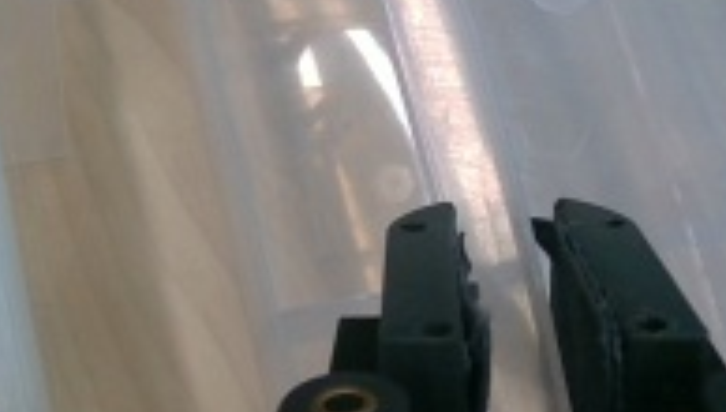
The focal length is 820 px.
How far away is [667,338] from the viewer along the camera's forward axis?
7.4cm

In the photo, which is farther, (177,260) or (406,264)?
(177,260)

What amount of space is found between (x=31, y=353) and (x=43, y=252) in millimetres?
108

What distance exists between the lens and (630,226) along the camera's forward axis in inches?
4.00

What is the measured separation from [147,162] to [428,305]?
21.6 centimetres

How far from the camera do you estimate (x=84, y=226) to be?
10.65 inches

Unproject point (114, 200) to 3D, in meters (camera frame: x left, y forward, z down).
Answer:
(0.081, 0.276, -0.002)

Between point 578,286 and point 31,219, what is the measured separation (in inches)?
8.67

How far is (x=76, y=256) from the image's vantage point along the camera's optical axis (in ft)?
0.872

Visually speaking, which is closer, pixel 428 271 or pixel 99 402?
pixel 428 271

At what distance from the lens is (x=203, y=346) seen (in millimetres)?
265

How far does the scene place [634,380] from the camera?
0.245 feet

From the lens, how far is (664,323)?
7.7 centimetres

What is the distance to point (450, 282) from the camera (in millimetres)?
89

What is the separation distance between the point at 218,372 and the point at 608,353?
20.3 centimetres

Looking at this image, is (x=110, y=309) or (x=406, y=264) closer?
(x=406, y=264)

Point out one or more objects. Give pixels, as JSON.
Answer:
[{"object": "clear tray", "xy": [432, 46]}]

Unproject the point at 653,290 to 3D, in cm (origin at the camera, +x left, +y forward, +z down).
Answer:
(-3.1, 8.3, 0.9)
